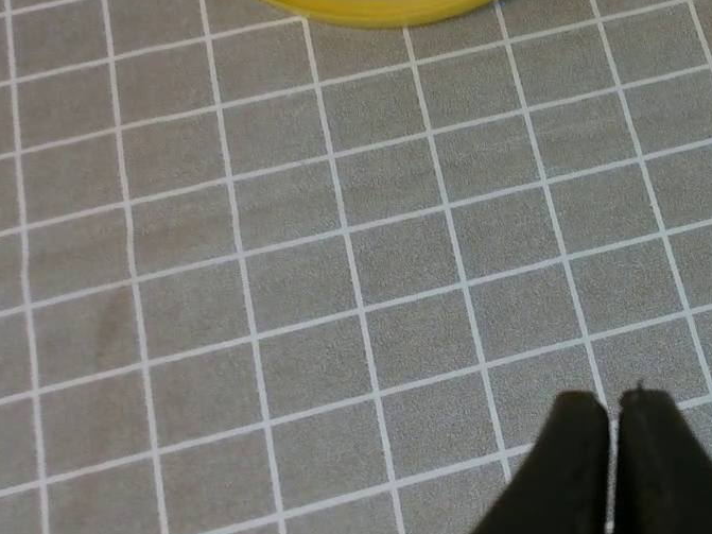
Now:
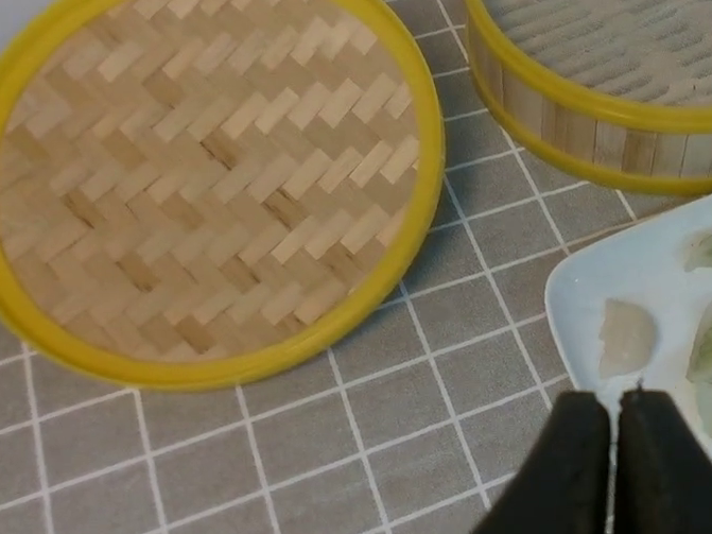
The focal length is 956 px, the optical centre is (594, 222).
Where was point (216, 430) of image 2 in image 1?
[383, 69]
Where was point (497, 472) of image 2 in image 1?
[657, 146]
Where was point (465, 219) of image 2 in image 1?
out of view
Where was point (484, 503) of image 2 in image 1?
[643, 173]
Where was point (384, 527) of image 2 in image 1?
[542, 182]
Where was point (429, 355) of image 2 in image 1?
[598, 19]
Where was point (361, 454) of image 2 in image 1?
[523, 111]
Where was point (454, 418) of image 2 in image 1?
[619, 87]
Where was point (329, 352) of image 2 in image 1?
[496, 4]
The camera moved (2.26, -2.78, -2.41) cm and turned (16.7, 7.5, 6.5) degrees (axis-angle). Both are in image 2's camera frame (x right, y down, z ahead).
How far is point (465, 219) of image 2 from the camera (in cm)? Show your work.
In image 1: out of view, so can't triangulate
Estimated depth ≈ 56.9 cm
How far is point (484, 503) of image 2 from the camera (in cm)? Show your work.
In image 1: (643, 173)
Lens distortion: small
Corrected for the turn = (643, 173) rotated by (-16.7, -7.5, -6.5) degrees = (527, 458)
Shift in y = 458 - 503 = -45 px
Pixels from centre = 458 - 222 = 236 px
Depth = (focal length · move down - pixels from centre · move ahead) / shift = (956 · (-2.78) - 236 · (-2.41)) / (-45) = (-2657.68 - (-568.76)) / (-45) = -2088.92 / (-45) = 46.4 cm
